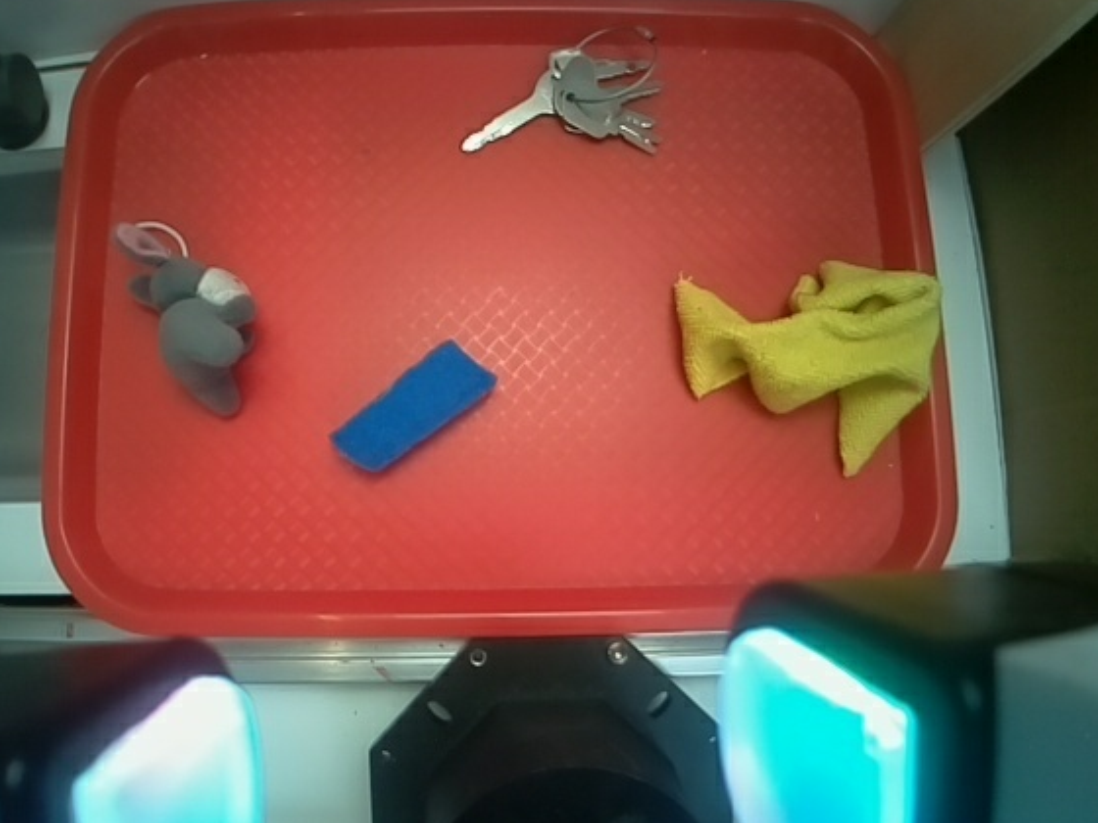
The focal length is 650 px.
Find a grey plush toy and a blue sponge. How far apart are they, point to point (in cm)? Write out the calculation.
Grey plush toy: pixel (199, 322), depth ≈ 26.6 cm
Blue sponge: pixel (414, 408), depth ≈ 29.1 cm
Offset in the image plane ≈ 9.4 cm
Depth offset = 29.1 − 26.6 = 2.5 cm
Straight-line distance = √(offset in the image plane² + depth offset²) = √(9.4² + 2.5²) = 9.7 cm
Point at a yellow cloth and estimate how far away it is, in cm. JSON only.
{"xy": [822, 355], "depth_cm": 28.5}
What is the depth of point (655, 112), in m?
0.313
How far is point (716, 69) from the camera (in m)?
0.317
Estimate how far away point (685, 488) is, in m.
0.298
